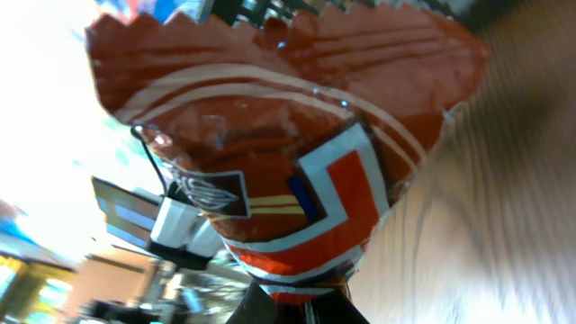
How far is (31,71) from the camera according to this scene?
1.183 m

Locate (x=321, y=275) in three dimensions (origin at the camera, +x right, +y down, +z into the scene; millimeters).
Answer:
(8, 26, 66)

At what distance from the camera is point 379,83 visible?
6.5 cm

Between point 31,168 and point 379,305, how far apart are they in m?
2.330

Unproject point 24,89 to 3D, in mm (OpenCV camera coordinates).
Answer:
(-1155, -315, 1282)

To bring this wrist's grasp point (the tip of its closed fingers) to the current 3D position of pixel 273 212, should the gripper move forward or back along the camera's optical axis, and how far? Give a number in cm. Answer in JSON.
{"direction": "back", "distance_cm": 3.1}

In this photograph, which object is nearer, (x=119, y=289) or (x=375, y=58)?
(x=375, y=58)

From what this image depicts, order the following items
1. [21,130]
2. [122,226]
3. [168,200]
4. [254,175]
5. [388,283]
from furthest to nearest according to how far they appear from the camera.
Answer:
[122,226] → [21,130] → [168,200] → [388,283] → [254,175]

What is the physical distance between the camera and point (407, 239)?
0.298m

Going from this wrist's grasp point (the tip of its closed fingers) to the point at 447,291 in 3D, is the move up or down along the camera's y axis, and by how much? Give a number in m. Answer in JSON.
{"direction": "down", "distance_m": 0.073}

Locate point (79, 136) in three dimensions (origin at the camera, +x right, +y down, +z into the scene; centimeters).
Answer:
(-107.1, -12.7, 150.7)

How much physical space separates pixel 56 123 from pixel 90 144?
176 mm

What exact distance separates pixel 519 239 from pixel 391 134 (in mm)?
210

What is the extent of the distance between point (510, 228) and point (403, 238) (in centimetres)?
10.3

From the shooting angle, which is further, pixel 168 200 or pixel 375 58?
pixel 168 200

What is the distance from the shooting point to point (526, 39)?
0.266 meters

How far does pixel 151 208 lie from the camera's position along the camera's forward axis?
154.9 cm

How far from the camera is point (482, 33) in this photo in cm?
31.5

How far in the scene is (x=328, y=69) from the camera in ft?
0.199

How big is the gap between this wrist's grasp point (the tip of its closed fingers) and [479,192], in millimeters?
227

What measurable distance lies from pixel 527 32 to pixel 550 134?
0.113 m

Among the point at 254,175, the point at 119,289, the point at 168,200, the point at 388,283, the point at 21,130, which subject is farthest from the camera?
the point at 119,289

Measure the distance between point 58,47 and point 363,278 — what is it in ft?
4.241

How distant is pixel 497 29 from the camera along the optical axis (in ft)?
0.988

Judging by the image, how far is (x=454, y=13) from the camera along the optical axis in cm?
30.5

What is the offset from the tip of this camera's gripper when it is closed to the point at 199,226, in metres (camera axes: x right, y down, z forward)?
(-0.145, 0.076, 0.398)

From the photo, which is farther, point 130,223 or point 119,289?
point 119,289
